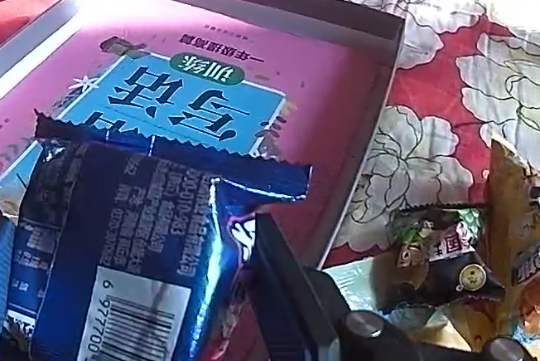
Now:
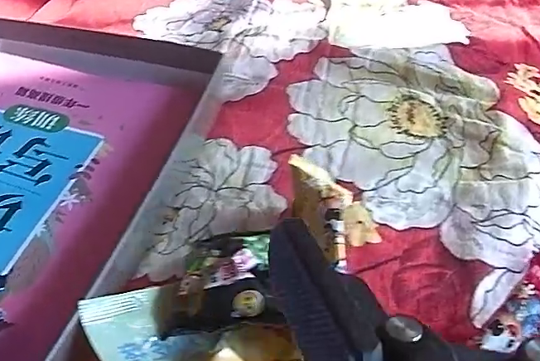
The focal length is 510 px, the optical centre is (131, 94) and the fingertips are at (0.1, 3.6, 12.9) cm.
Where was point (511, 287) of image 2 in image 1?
out of view
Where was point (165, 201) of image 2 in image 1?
[360, 166]
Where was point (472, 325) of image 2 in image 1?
out of view
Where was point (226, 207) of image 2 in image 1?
[418, 177]
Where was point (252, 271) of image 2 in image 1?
[471, 245]
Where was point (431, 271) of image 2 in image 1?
out of view
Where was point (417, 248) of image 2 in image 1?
out of view
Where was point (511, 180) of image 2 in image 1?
out of view
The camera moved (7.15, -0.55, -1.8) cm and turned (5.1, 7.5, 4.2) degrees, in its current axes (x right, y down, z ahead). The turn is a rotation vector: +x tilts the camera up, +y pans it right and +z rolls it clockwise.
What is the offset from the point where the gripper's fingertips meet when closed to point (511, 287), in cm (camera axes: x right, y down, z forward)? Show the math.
In image 1: out of view, so can't triangulate
Depth: about 17.8 cm
Right of the camera: about 18.0 cm
Down from the camera: about 9.1 cm
Offset = (right, down, depth) - fingertips = (18.0, 9.1, 17.8) - (0.1, 3.6, 12.9) = (17.9, 5.5, 4.9) cm
If I closed now, would that point be between the fingertips? no
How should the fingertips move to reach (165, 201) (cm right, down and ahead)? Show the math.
In image 1: (360, 166)
Lens distortion: too large to triangulate
Depth: about 26.5 cm
Right of the camera = (x - centre x) * depth / focal length = (165 - 131) * 26.5 / 510 = 1.8 cm
Down from the camera = (y - centre y) * depth / focal length = (201 - 94) * 26.5 / 510 = 5.6 cm
Offset = (right, down, depth) - fingertips = (1.8, 5.6, 26.5) - (0.1, 3.6, 12.9) = (1.7, 2.0, 13.6) cm
If I closed now, would that point be between the fingertips? no
